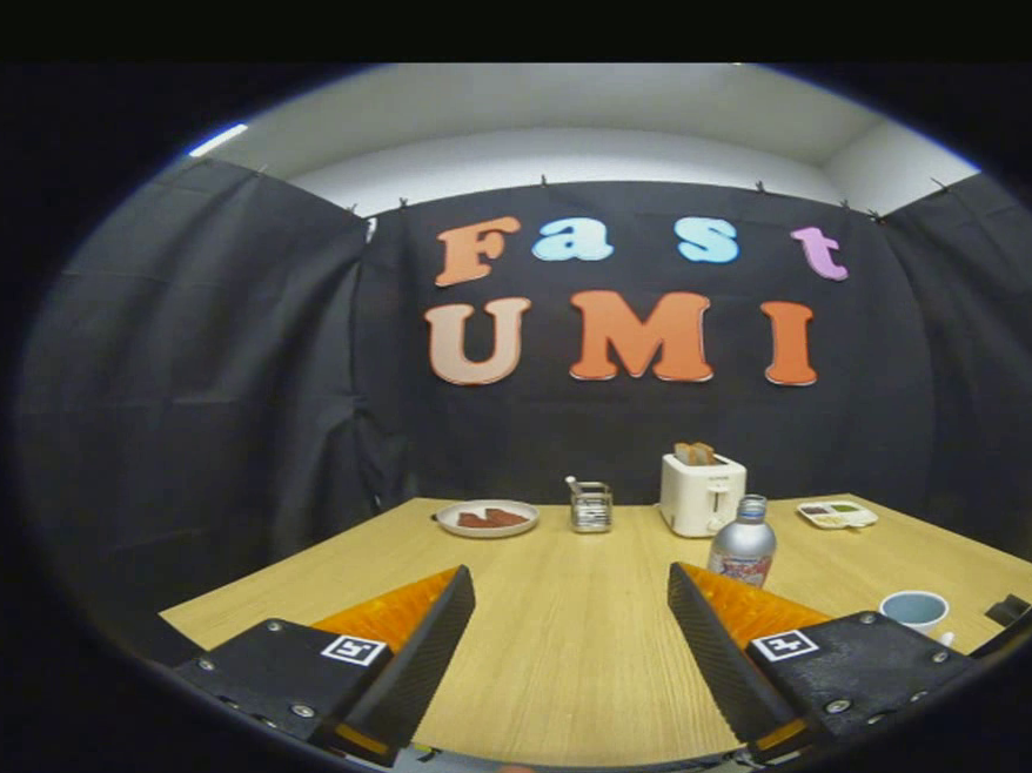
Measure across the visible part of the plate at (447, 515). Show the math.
Real size ≈ 20.6 cm
Edges: (435, 519), (537, 519)
Size in the image = 537 − 435 = 102 px
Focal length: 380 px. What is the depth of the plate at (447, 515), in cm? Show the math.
Depth = focal length × real size / size in the image = 380 × 20.6 / 102 = 76.7 cm
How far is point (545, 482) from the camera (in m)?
1.032
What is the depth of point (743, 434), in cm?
89.3
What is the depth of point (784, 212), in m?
0.793
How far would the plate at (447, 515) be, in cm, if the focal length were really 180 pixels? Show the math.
Depth = focal length × real size / size in the image = 180 × 20.6 / 102 = 36.4 cm
